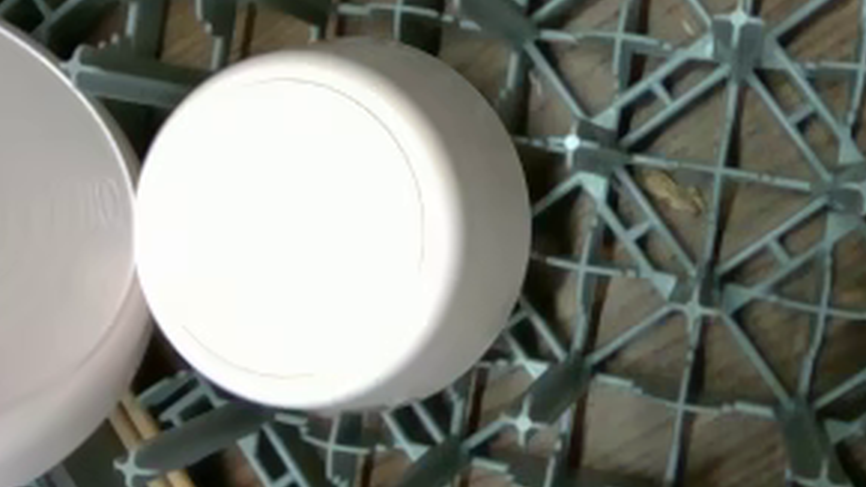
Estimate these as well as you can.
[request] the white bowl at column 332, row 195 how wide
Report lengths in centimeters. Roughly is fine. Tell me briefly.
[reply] Width-wise, the white bowl at column 332, row 195 comes in at 11 cm.
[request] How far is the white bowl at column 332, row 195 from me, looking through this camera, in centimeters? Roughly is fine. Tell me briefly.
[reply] The white bowl at column 332, row 195 has a depth from the camera of 26 cm.
